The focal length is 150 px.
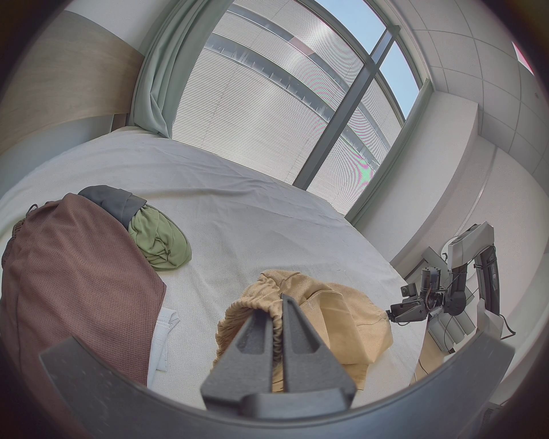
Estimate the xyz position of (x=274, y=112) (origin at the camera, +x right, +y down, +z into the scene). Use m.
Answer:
(0.002, -0.879, 1.043)

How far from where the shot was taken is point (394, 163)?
5.120 feet

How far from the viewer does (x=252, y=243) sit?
1.286 feet

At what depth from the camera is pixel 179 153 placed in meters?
0.64

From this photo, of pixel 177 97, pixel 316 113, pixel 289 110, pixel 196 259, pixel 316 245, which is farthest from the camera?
pixel 316 113

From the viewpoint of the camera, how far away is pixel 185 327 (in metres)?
0.16

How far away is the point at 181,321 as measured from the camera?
164mm

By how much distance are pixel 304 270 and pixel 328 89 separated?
157.0cm

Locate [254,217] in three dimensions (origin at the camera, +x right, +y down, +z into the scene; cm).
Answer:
(-6.8, -0.9, 50.8)

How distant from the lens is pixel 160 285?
179 millimetres

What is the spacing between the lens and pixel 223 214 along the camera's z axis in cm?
43.3

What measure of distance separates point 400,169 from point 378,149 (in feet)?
1.41

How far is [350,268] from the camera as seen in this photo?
54.0 centimetres

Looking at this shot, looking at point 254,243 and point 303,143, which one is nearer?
point 254,243

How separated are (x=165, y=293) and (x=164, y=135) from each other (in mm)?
1025

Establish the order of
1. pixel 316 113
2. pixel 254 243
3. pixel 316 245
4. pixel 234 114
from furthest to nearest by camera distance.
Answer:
pixel 316 113 → pixel 234 114 → pixel 316 245 → pixel 254 243

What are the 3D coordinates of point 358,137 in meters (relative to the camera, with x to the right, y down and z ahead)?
(0.941, -0.912, 1.367)

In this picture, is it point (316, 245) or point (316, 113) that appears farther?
point (316, 113)

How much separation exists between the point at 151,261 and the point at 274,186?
890 mm

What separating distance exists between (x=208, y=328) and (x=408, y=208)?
7.235 ft

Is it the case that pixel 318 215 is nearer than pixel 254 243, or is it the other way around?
pixel 254 243

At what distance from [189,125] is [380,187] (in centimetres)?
221.8

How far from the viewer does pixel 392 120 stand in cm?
135.6
